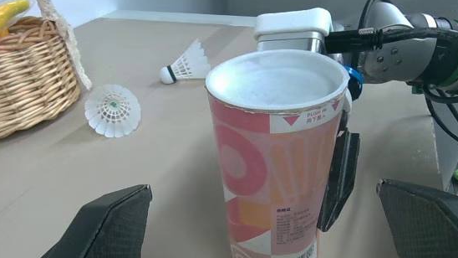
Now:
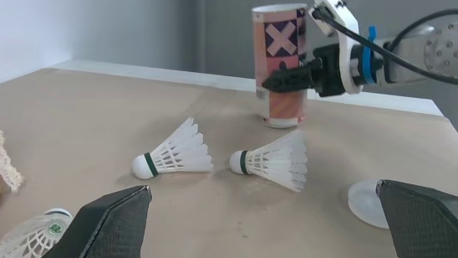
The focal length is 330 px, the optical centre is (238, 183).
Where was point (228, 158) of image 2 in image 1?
hidden
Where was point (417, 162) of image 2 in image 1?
hidden
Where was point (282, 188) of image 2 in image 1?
hidden
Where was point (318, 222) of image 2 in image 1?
hidden
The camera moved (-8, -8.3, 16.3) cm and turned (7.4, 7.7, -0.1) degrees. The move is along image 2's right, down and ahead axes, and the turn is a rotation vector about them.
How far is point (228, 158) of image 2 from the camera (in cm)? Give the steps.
Match in image 1: hidden, so can't triangulate
Depth by eye ~ 38.7 cm
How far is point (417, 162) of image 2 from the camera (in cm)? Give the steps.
Match in image 1: hidden, so can't triangulate
Depth by eye ~ 40.0 cm
